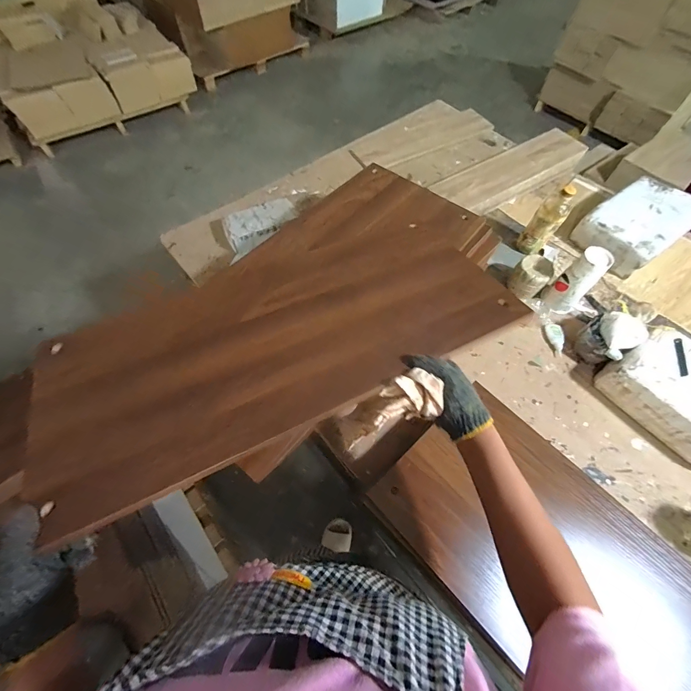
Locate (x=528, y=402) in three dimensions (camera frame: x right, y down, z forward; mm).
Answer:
(414, 130, 741)

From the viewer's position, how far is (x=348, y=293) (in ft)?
1.80

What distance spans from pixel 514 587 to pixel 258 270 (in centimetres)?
59.2

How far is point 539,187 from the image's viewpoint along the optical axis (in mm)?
1067

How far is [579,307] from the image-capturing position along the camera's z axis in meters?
0.87

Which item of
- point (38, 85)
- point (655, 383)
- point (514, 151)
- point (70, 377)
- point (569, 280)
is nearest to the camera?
point (70, 377)

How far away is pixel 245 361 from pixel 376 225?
0.41 m

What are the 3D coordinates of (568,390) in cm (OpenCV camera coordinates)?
(52.5, 10.5, 77.0)

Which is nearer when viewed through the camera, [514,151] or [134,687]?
[134,687]

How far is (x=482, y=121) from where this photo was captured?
122.1 centimetres

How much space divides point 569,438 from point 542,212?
1.865 feet

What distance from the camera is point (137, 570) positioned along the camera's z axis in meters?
0.94

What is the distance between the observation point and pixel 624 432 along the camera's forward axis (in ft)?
2.37

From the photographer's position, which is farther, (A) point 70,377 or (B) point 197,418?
(A) point 70,377

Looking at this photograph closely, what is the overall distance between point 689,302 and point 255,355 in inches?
45.14

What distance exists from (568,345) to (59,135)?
2.79 metres

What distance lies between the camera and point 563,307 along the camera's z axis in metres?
0.86

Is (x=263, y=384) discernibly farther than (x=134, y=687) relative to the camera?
Yes

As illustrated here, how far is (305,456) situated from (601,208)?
4.268ft

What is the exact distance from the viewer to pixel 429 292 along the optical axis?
0.54m

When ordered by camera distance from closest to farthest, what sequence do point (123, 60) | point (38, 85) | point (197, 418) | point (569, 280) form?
point (197, 418), point (569, 280), point (38, 85), point (123, 60)

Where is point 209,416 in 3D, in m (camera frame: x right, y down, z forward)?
(-0.175, 0.091, 0.422)

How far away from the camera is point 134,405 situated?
1.459ft
